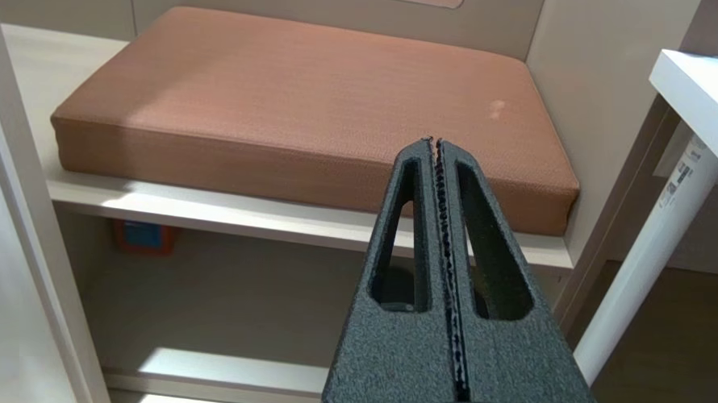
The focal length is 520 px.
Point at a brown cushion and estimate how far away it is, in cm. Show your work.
Location: (316, 101)
Edges: (83, 82), (563, 149)
Span in pixels = sqrt((563 - 83)^2 + (149 - 82)^2) = 485 px
Physical span ≈ 66.8 cm
Distance = focal length * physical span / span in pixels = 520 * 66.8 / 485 = 71.6 cm
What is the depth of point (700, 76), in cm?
46.1
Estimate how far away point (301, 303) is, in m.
1.003
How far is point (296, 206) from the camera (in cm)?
69.7
